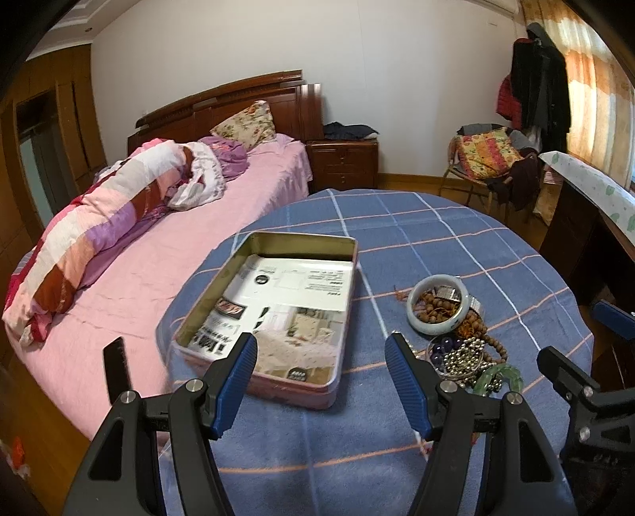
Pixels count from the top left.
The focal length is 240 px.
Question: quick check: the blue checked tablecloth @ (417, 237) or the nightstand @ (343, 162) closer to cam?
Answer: The blue checked tablecloth is closer to the camera.

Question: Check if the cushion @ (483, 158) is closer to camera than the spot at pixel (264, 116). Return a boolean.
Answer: true

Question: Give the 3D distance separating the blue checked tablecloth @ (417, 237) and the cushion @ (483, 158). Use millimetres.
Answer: roughly 1292 millimetres

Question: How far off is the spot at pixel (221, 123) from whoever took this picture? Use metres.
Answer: It's 1.531 metres away.

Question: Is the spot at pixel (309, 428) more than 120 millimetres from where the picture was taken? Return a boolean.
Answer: true

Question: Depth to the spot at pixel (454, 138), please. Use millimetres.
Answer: Somewhere near 1268 millimetres.

